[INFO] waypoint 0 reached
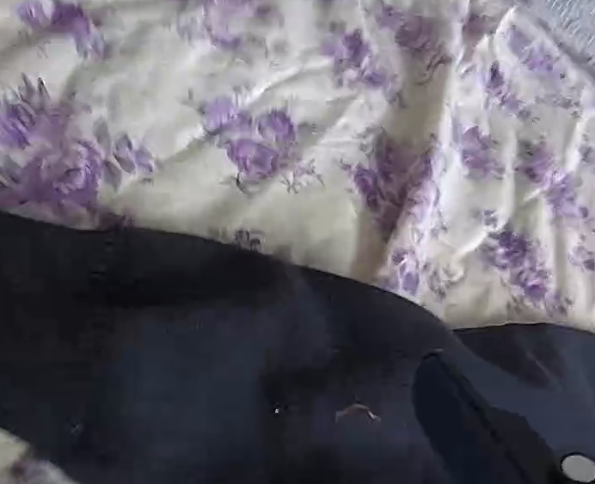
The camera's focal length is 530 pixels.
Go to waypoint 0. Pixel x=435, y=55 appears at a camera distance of 33.7 cm.
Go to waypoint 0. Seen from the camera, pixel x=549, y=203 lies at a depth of 31.2 cm.
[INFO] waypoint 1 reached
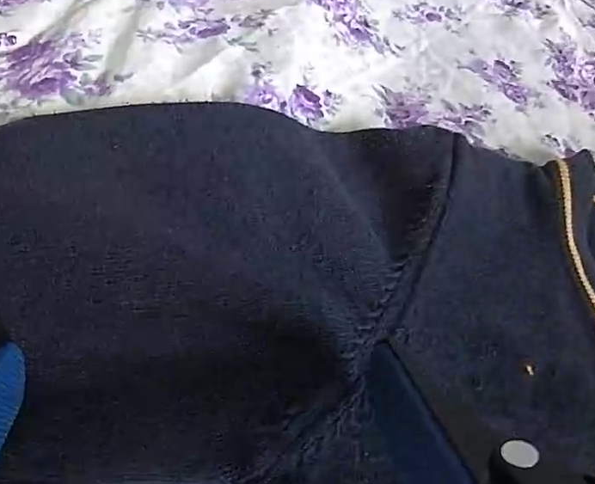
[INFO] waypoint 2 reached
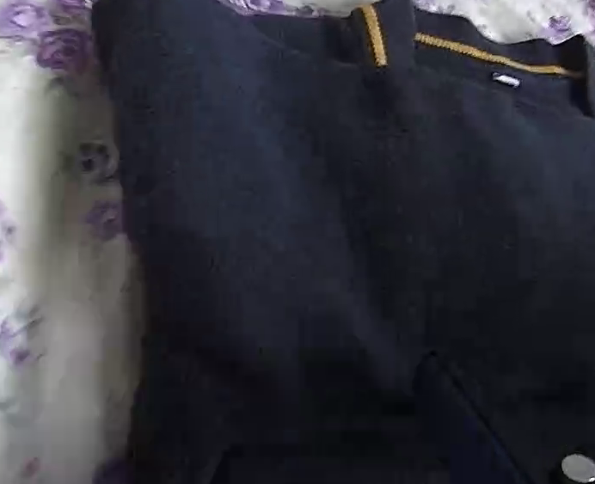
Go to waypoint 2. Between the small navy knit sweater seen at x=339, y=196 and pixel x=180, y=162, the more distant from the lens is the small navy knit sweater seen at x=339, y=196.
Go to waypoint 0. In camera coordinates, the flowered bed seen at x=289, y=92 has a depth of 24.8 cm.
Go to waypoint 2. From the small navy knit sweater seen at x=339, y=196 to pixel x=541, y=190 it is 7.5 cm.
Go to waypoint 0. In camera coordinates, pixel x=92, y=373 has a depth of 13.3 cm.
